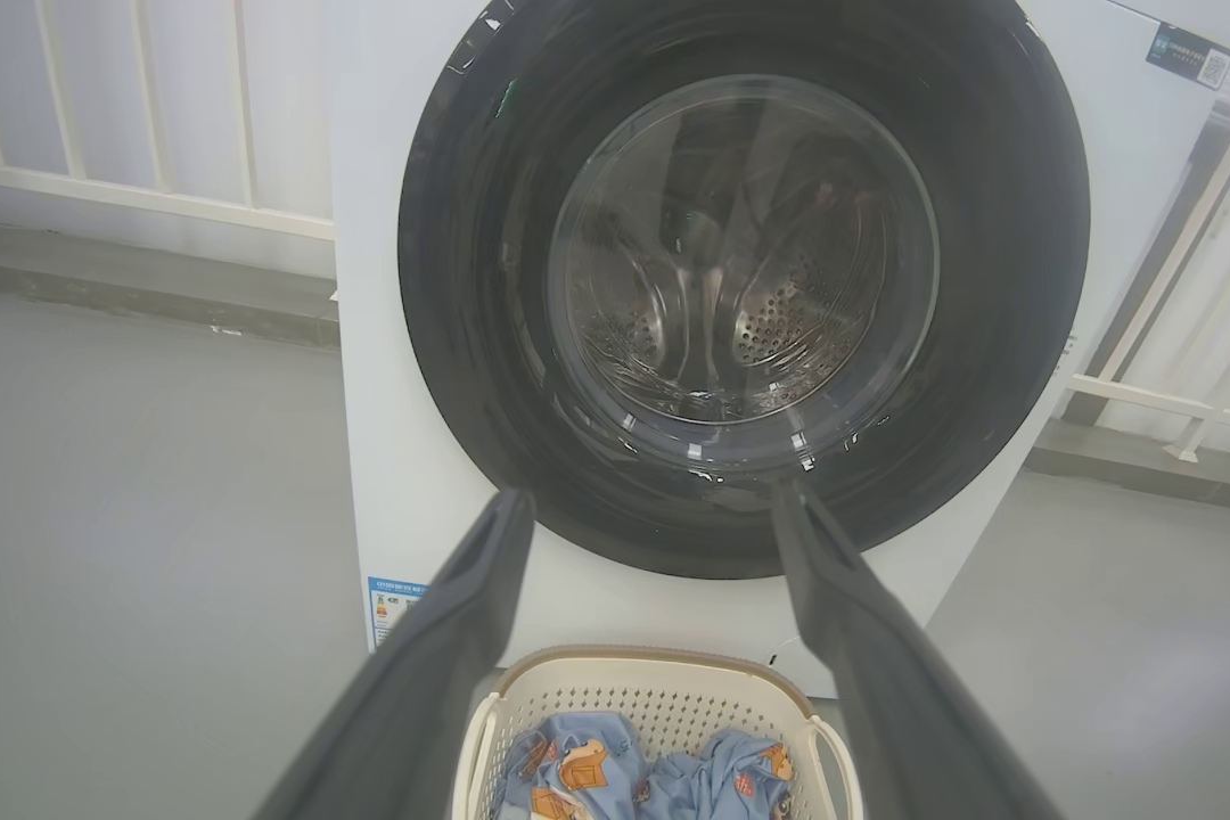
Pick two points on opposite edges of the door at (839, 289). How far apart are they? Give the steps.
True size ≈ 46.2 cm
Edge pixels: (402, 289), (1081, 289)
Apparent size = 1081 - 402 = 679 px
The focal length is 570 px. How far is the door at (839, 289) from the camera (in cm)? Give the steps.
Distance from the camera = focal length × true size / apparent size = 570 × 46.2 / 679 = 38.8 cm
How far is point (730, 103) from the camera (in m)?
0.37
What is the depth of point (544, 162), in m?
0.36
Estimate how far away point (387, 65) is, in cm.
33.8
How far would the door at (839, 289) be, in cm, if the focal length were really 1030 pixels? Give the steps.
Distance from the camera = focal length × true size / apparent size = 1030 × 46.2 / 679 = 70.1 cm
